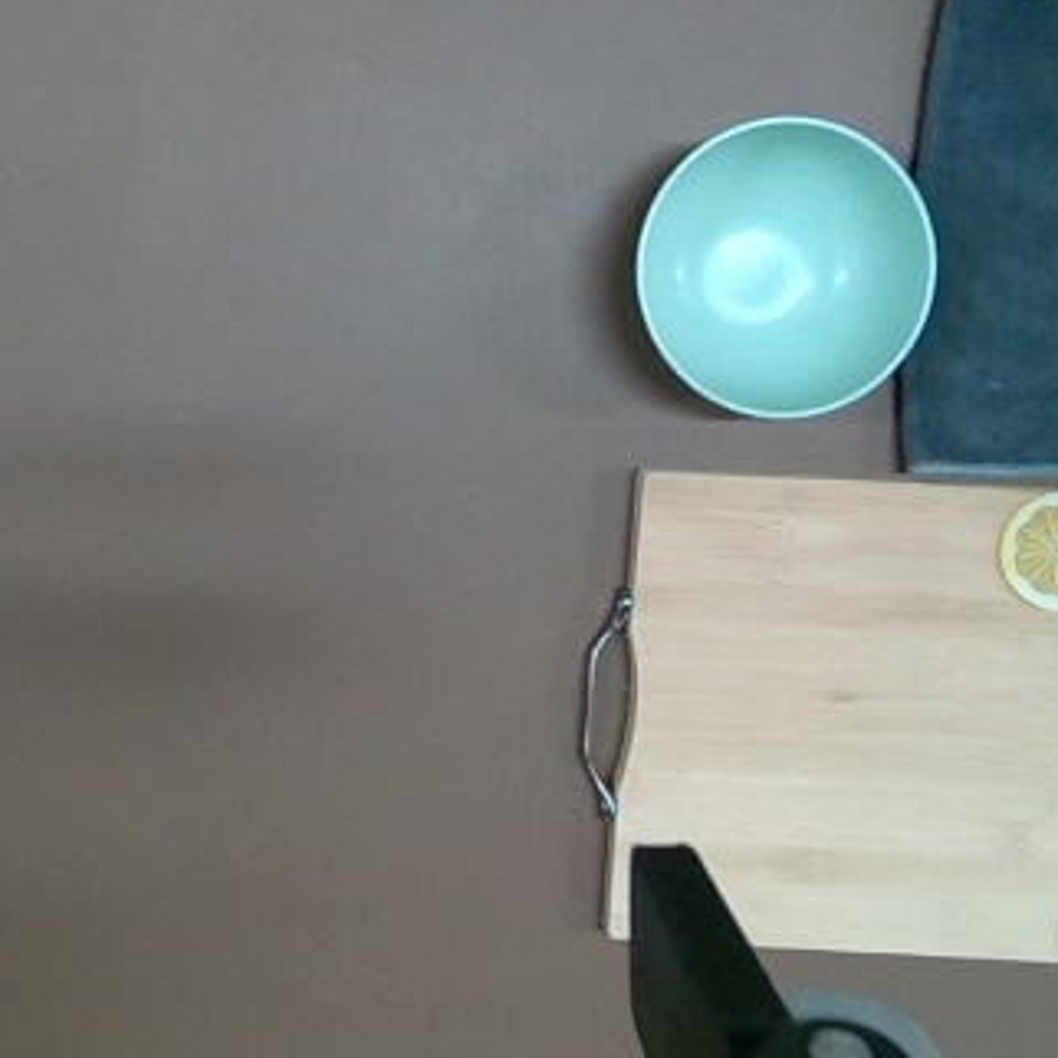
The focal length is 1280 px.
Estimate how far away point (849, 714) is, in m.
0.619
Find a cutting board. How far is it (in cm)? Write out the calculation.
Pixel: (895, 714)
Endpoints: (941, 958), (970, 486)
Size in the image = √((970 − 941)² + (958 − 486)²) = 473 px
Physical size ≈ 23.7 cm
Distance = focal length × physical size / size in the image = 1280 × 23.7 / 473 = 64.1 cm
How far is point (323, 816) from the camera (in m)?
0.637
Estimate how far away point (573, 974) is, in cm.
64.2
